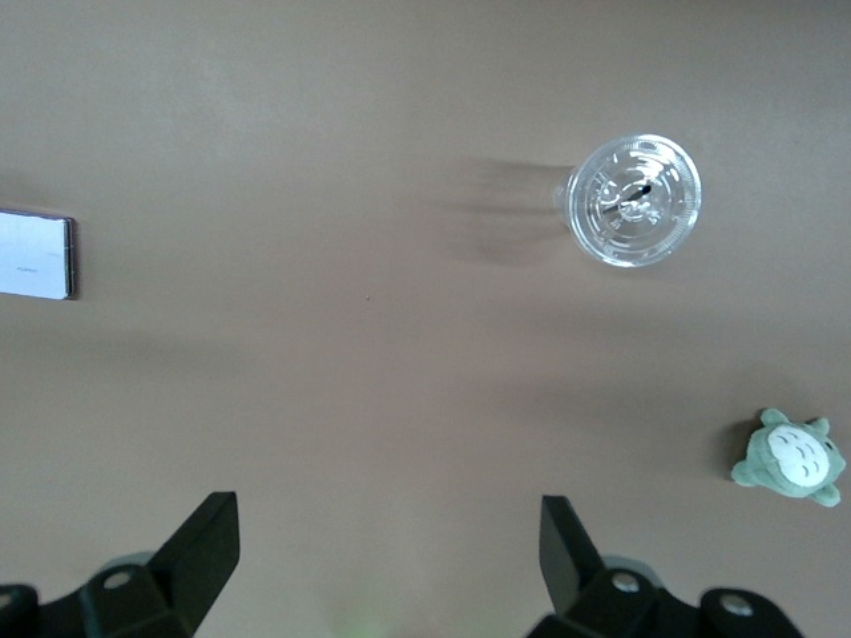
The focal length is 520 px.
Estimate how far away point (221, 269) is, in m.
0.541
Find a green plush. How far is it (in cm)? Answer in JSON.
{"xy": [793, 459], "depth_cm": 52.3}
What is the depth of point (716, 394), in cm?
57.3
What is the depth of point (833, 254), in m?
0.532
